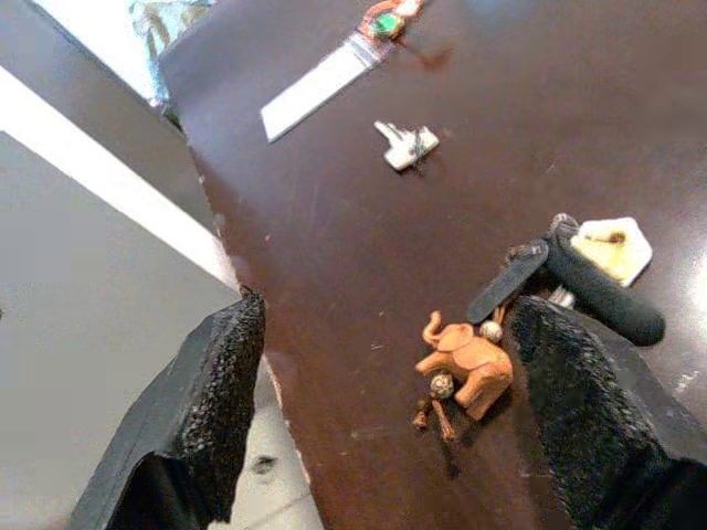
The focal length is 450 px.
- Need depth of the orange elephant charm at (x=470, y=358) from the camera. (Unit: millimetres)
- Around 138 mm.
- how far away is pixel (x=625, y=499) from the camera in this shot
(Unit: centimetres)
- About 7.0 cm from the camera.
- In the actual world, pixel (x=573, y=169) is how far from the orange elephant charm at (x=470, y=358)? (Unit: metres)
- Just about 0.080 m.
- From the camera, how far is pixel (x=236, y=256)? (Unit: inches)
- Looks like 10.1 in.
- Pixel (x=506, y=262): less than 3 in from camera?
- no
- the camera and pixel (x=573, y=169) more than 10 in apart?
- no
